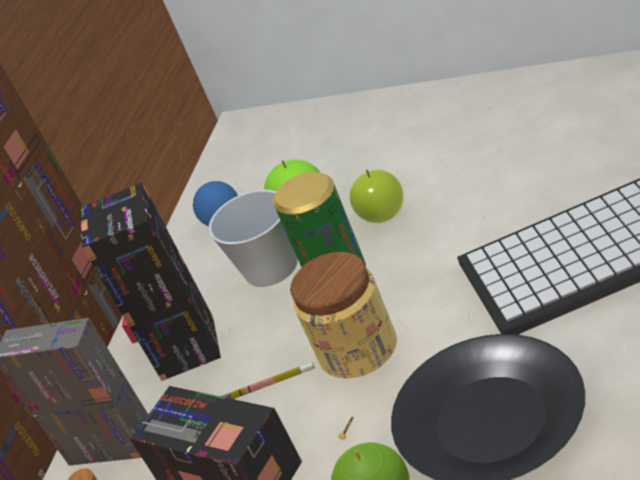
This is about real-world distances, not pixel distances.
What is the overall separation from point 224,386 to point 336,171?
34.8 cm

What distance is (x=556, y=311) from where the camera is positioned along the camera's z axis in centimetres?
109.2

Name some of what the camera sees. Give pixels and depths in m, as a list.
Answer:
- cup (259, 252): 1.237 m

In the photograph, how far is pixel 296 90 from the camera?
61.22 inches

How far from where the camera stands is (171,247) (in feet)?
3.85

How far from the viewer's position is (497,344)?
1.07 meters

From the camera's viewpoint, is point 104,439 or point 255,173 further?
point 255,173

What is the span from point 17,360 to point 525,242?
0.51 metres

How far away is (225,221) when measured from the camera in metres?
1.29

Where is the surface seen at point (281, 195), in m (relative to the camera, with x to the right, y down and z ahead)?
(-0.040, -0.046, 1.185)

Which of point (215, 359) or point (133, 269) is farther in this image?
point (215, 359)

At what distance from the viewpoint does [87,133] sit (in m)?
3.50

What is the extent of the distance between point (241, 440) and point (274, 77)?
675 mm

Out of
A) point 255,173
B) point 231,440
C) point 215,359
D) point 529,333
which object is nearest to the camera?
point 231,440

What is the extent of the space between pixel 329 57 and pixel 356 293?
52.5cm

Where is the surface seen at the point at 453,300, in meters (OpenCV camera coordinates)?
(0.135, 0.061, 1.164)

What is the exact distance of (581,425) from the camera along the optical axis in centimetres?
99.3

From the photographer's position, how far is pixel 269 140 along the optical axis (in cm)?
151.2
